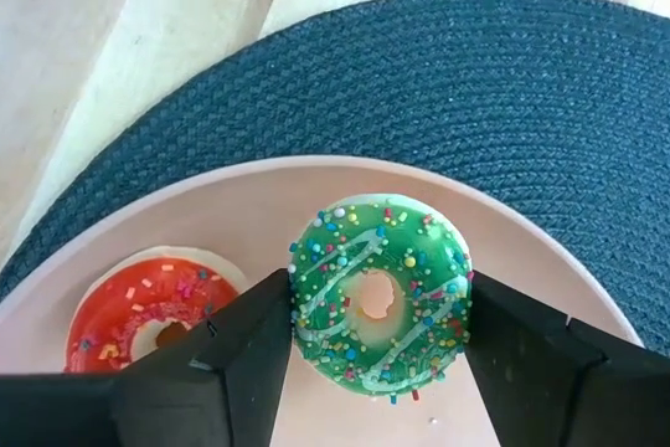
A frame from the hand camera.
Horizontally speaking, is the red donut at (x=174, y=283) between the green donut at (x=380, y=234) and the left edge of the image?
yes
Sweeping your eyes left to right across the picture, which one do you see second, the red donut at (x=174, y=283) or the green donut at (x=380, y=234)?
the green donut
